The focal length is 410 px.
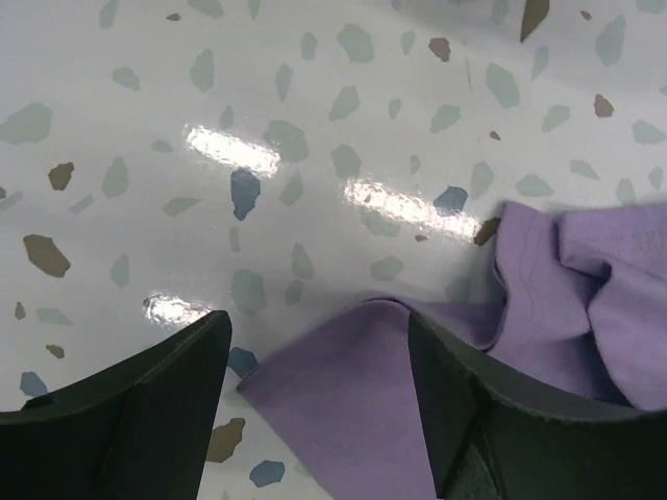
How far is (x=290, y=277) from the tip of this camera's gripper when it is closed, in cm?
3.2

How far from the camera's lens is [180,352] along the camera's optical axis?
0.102m

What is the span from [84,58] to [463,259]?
177 millimetres

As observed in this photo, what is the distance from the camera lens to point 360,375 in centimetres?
17.8

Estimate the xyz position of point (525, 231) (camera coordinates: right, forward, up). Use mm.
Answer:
(80, 174, 9)

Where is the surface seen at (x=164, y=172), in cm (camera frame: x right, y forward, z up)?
(-7.3, 16.7, 3.3)

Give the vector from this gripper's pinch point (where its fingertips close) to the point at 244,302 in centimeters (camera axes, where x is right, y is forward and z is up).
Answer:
(-3.3, 2.5, 0.3)

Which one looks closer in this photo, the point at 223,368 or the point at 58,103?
the point at 223,368

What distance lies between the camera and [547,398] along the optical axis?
0.073 m

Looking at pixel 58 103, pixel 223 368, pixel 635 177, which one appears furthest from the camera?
pixel 635 177

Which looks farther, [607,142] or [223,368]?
[607,142]

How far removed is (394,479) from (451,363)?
0.114 metres

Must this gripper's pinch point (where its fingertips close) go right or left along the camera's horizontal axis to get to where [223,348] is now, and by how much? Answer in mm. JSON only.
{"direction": "left", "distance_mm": 32}

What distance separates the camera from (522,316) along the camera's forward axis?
0.161m

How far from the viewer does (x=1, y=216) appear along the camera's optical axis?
0.163 m

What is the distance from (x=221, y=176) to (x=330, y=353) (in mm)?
88

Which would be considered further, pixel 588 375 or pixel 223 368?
pixel 588 375

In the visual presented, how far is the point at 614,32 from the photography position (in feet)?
0.584

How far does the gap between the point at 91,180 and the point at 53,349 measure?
7.2cm

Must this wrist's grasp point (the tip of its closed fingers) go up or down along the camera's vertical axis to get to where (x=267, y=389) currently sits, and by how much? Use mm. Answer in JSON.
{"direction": "down", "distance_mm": 34}

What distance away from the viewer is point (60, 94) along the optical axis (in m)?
0.161

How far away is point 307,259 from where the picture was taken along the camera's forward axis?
174mm

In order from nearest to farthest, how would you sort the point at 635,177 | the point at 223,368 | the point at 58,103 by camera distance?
the point at 223,368 → the point at 58,103 → the point at 635,177

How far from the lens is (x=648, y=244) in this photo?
17.8cm

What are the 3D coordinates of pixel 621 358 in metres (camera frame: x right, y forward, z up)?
(0.117, 0.166, -0.044)

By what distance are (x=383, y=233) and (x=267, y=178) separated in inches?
2.14

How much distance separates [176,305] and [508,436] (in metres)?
0.143
